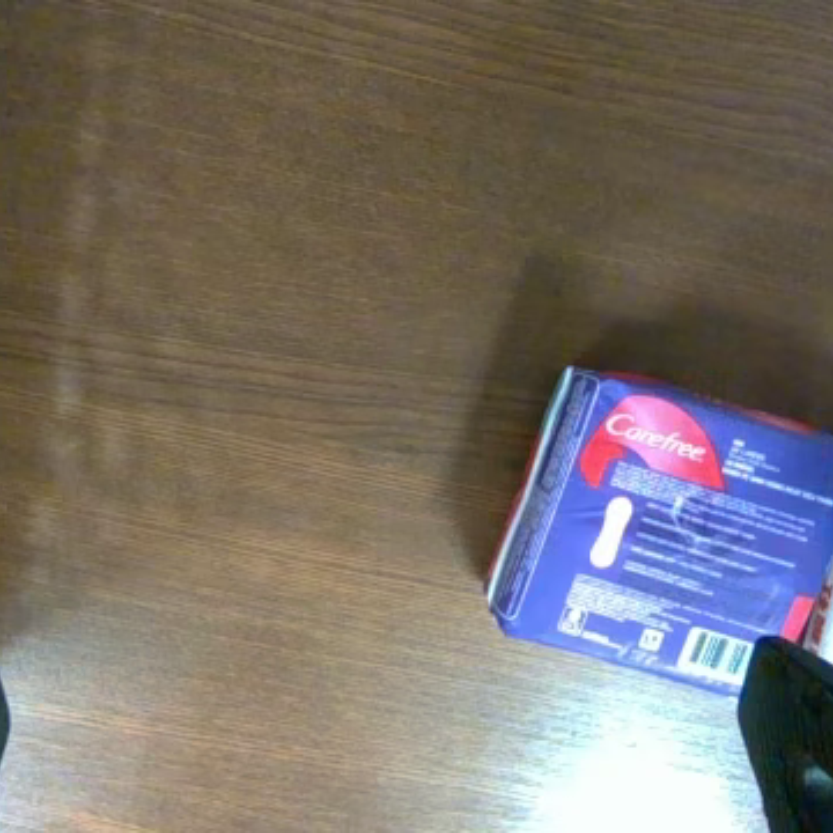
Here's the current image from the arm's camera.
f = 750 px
State whether the gripper appears to the left or right of the purple pack at (688, 496) in the photo.
A: left
B: right
Answer: A
Quick check: if the gripper pushes 10 inches straight ahead, do the fingertips go beyond the purple pack at (688, 496)?
A: Yes
B: No
Answer: A
